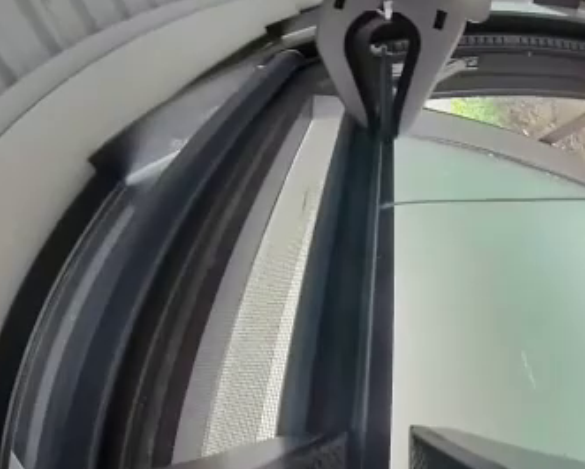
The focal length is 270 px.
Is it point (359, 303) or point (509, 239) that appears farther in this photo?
point (509, 239)

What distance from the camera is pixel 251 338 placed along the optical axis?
0.859 ft

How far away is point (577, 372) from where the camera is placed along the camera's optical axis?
0.551 feet

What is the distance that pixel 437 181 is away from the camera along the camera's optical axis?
403 mm

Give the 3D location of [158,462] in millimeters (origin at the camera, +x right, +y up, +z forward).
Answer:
(-104, -143, 141)

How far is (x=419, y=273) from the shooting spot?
0.291 metres

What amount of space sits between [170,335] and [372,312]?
0.141 meters

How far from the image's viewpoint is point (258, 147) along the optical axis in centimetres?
30.5

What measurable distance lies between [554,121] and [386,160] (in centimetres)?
52.1

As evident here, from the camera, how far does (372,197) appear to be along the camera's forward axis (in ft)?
0.541

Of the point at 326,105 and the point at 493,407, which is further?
the point at 326,105

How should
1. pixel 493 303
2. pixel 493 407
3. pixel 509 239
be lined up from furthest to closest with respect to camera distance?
1. pixel 509 239
2. pixel 493 303
3. pixel 493 407

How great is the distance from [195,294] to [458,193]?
397 mm

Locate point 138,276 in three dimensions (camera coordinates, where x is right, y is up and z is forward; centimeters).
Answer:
(-10.7, -2.5, 18.4)

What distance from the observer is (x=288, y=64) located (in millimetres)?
449

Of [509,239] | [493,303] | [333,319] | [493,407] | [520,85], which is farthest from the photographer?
[520,85]

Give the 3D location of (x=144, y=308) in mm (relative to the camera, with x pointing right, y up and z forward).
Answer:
(-102, -45, 176)

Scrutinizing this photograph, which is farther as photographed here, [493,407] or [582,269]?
[582,269]

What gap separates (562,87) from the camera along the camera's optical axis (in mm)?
328

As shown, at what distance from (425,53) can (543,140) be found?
0.487 m

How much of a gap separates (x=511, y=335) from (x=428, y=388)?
12.8cm

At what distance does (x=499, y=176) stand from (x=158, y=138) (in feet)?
2.609

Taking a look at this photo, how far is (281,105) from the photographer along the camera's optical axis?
374 millimetres
